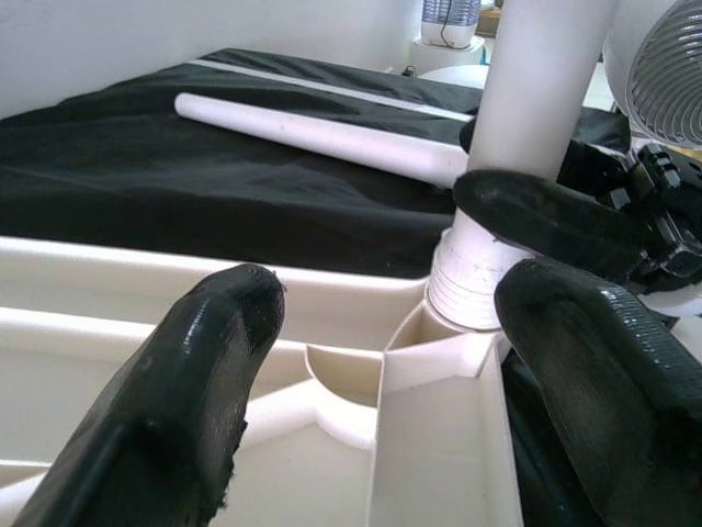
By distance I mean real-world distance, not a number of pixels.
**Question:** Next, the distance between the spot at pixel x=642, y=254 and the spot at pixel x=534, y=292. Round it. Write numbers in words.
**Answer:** eleven centimetres

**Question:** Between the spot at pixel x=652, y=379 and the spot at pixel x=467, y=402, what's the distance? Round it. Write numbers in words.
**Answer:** seventeen centimetres

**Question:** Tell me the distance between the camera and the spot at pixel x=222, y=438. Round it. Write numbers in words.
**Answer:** seven centimetres

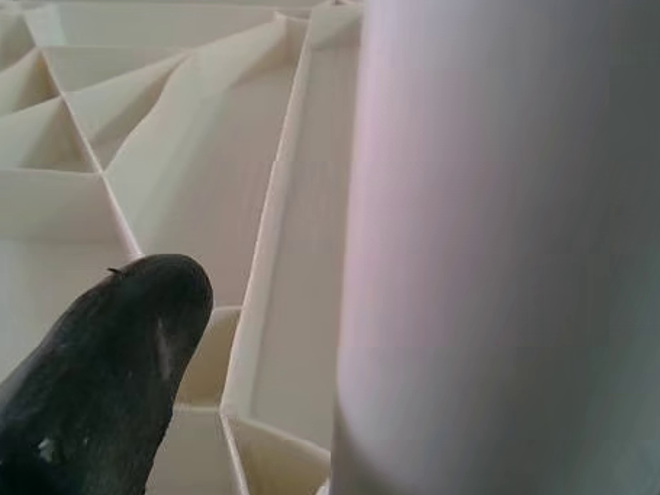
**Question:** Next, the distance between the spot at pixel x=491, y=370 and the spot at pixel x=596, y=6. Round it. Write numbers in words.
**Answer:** three centimetres

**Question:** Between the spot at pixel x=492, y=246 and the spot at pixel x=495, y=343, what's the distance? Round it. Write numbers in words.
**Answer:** one centimetre

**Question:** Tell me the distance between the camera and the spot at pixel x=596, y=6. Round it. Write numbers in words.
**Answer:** four centimetres

